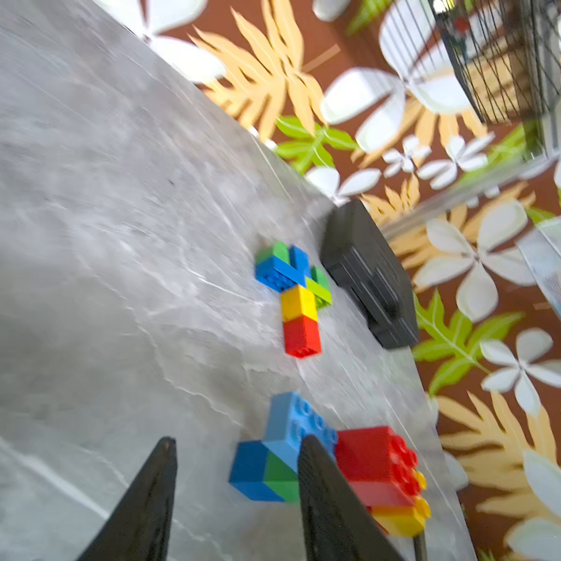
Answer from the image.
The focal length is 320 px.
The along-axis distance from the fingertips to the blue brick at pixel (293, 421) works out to seven centimetres.
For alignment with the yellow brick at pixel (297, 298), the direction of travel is right.
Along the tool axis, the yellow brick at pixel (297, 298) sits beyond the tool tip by twenty-eight centimetres.
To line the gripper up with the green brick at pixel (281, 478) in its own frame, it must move fourteen centimetres down.
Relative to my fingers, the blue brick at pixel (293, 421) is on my right.
